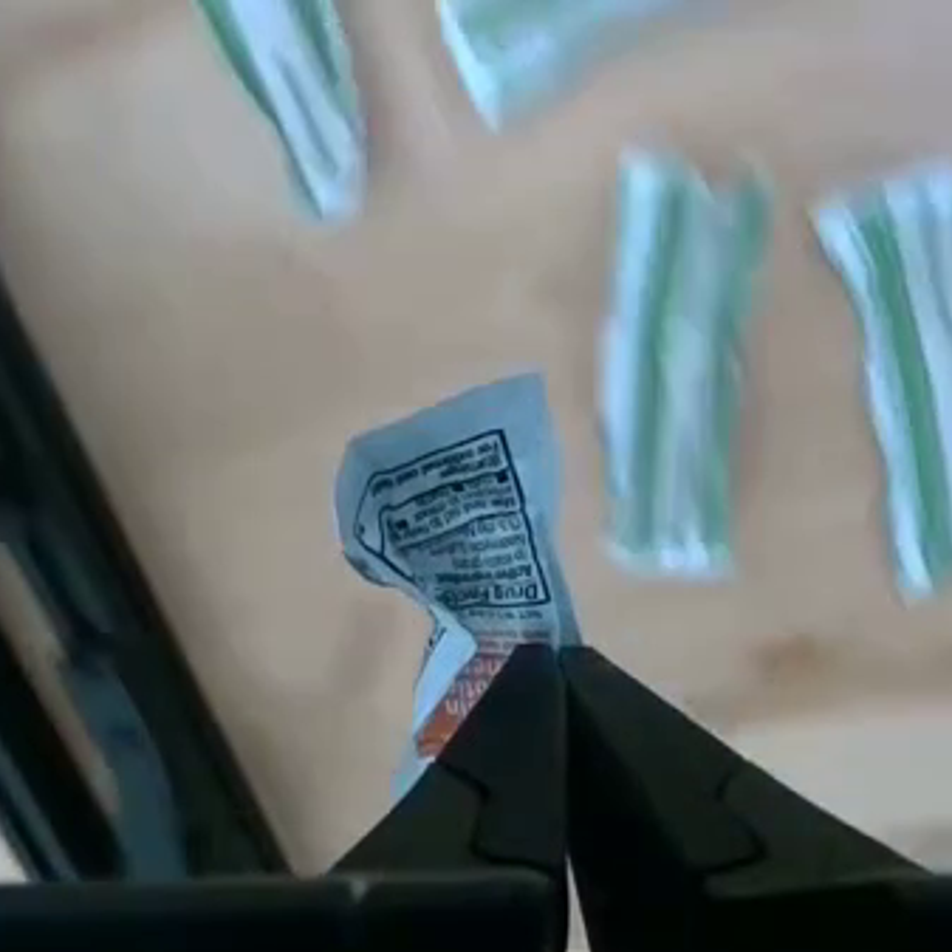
Could you tell me how long the green-printed bandage packet at (693,227) is in the real world in centimeters? Leave out the unit.
9
Jaw opening for the green-printed bandage packet at (693,227) in centimeters? Leave out the unit.
3
How distant is the green-printed bandage packet at (693,227) from the green-and-white strip at (905,230) in centimeters? Leave out the unit.
4
